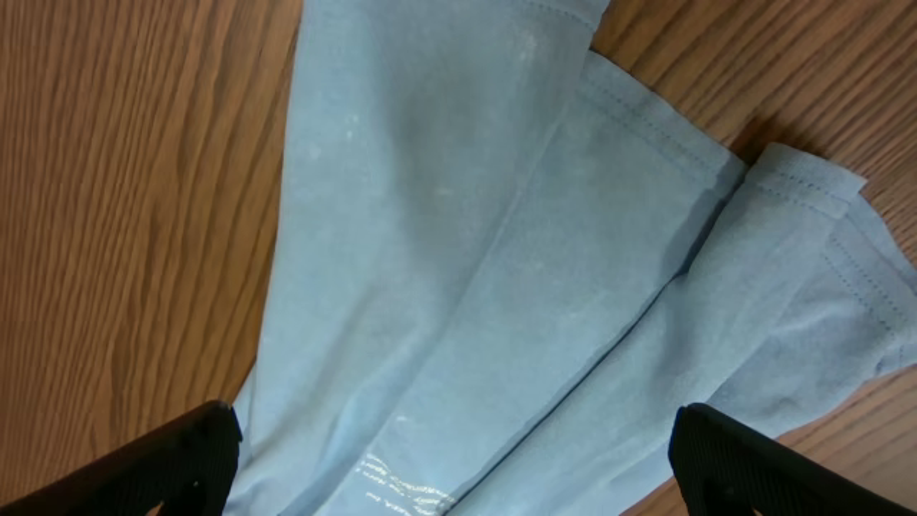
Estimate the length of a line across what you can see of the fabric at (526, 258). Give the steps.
True size ≈ 25.8 cm
Endpoints: (275, 258), (903, 258)
Apparent size = 903 - 275 = 628 px
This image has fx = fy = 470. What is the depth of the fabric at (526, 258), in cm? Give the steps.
Depth = focal length · true size / apparent size = 470 · 25.8 / 628 = 19.3 cm
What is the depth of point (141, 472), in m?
0.066
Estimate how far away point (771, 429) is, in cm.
20.4
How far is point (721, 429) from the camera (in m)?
0.079
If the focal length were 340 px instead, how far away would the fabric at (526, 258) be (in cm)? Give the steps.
Depth = focal length · true size / apparent size = 340 · 25.8 / 628 = 14.0 cm
